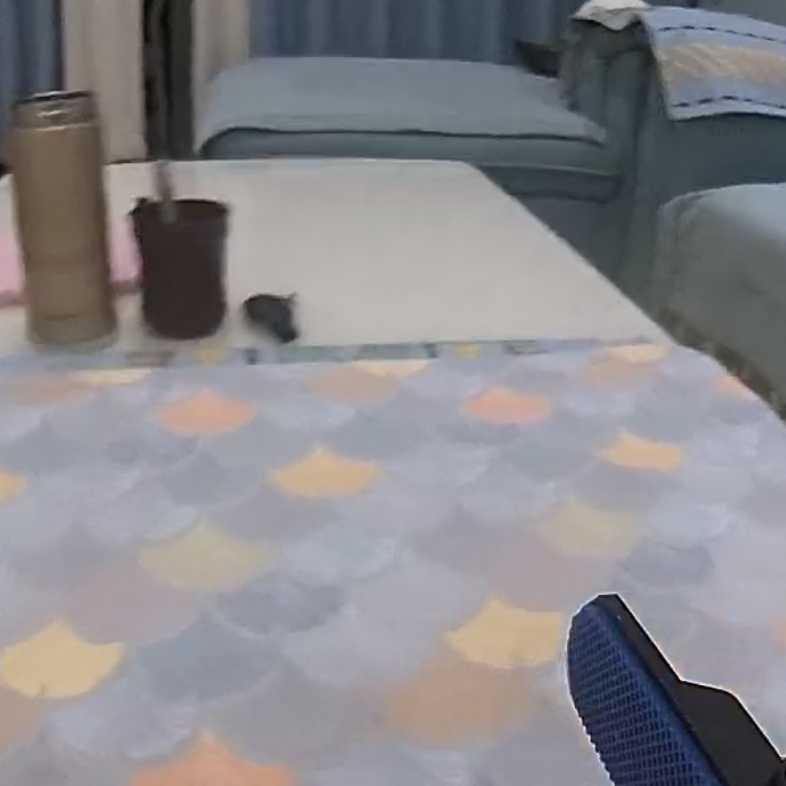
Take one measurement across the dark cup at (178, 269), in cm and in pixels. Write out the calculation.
True span ≈ 6.2 cm
Edges: (141, 269), (225, 269)
Span in the image = 225 − 141 = 84 px
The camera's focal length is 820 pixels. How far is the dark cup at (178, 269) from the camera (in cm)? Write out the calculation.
Depth = focal length × true span ÷ span in the image = 820 × 6.2 ÷ 84 = 60.5 cm
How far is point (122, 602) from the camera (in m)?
0.358
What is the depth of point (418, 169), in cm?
114.0
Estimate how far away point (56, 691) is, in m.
0.309
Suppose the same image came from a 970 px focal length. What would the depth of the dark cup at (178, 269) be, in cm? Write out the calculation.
Depth = focal length × true span ÷ span in the image = 970 × 6.2 ÷ 84 = 71.6 cm
